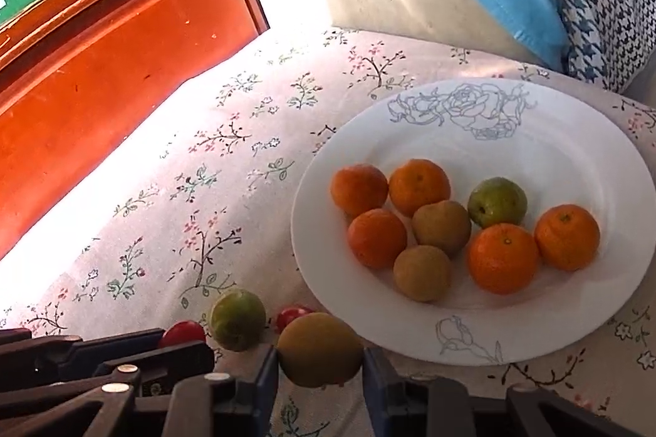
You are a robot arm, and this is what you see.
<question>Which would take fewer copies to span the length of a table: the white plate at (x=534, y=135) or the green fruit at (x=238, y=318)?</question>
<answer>the white plate</answer>
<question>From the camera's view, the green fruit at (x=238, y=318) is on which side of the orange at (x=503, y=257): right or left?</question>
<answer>left</answer>
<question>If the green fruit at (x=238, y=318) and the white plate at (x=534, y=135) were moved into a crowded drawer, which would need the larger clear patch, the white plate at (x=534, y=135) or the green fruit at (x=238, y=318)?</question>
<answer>the white plate</answer>
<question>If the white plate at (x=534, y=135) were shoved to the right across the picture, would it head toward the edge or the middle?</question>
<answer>the edge</answer>
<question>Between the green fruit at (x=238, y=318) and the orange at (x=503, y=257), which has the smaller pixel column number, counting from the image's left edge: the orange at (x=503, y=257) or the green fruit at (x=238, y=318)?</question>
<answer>the green fruit</answer>
